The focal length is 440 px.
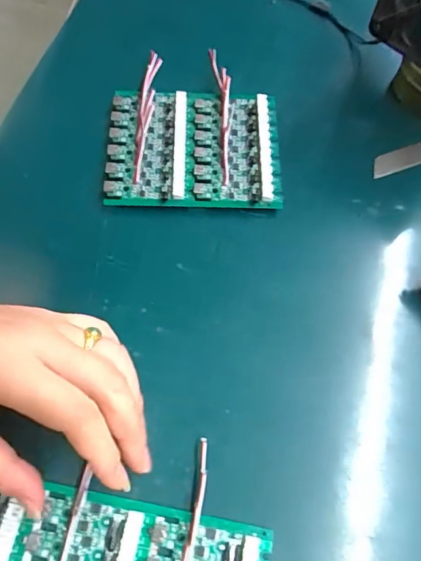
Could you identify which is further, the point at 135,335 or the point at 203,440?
the point at 135,335

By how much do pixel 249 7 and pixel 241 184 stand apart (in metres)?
0.24

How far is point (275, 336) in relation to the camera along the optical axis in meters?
0.29

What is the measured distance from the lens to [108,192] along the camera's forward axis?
314 millimetres

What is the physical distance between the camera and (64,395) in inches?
8.02

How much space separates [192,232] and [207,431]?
0.14m

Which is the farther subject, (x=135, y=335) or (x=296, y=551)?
(x=135, y=335)

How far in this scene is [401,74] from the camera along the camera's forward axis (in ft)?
1.18

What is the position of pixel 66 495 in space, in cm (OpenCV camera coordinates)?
(-7.9, 11.8, 23.5)

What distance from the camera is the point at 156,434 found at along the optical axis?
0.833 feet

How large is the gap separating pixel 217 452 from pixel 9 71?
4.521 feet

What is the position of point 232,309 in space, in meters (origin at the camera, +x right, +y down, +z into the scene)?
(0.015, 0.020, 0.297)

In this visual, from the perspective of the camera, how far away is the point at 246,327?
0.959ft

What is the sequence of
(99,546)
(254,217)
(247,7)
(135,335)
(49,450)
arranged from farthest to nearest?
(247,7), (254,217), (135,335), (49,450), (99,546)

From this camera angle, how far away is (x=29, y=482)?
21.3 centimetres

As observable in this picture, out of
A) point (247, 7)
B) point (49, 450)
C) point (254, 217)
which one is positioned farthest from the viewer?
point (247, 7)

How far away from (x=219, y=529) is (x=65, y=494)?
8.6cm

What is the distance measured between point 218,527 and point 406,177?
277 mm

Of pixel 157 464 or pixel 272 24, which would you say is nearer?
pixel 157 464

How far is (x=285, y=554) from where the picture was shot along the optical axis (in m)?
0.23

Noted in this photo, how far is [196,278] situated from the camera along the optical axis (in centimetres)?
30.1

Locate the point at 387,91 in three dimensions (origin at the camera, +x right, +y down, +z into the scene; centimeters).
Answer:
(14.7, -15.6, 37.5)

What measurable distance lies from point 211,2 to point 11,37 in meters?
1.21
